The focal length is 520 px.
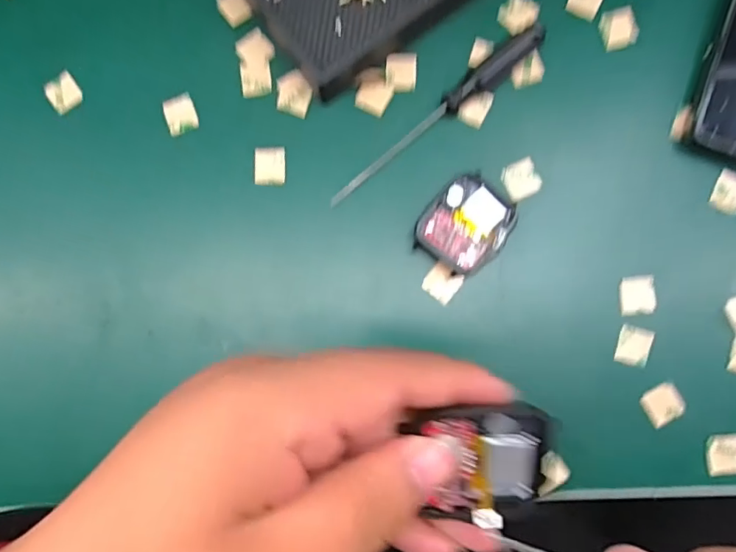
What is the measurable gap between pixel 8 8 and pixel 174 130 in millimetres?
117

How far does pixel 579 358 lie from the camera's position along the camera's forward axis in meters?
0.25

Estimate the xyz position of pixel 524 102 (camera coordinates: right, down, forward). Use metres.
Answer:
(0.079, -0.089, 0.266)

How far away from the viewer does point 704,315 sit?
0.823ft

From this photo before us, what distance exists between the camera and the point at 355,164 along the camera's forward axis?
0.859 ft

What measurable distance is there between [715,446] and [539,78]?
19.8 centimetres

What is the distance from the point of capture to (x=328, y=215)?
260 millimetres

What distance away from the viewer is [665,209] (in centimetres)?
25.7

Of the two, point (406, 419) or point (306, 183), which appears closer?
point (406, 419)

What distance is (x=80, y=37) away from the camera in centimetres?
27.4

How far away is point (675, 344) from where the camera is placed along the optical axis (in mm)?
250

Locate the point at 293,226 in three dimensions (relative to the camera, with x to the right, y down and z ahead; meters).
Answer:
(-0.038, -0.025, 0.261)

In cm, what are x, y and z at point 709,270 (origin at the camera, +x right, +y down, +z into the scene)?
(16.6, -0.3, 25.3)

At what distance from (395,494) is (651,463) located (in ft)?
0.55

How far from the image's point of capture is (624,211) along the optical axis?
0.26 m

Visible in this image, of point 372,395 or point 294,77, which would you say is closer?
point 372,395

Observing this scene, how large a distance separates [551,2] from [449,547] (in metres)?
0.26

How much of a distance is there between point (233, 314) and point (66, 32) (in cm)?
17.6

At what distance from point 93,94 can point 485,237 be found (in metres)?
0.22

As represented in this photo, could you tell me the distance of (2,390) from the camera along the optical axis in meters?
0.26
